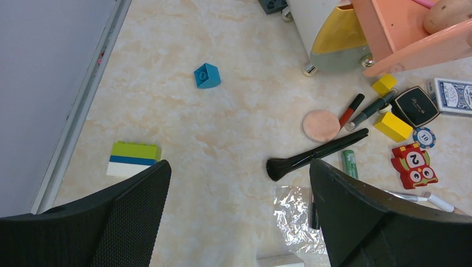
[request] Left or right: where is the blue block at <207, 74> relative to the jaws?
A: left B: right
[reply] A: left
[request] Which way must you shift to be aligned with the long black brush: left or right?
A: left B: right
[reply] B: right
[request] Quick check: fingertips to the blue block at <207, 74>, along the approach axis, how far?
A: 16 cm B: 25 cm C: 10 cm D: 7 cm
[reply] B: 25 cm
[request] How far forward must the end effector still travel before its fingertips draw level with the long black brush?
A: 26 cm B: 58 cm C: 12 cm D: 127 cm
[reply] C: 12 cm
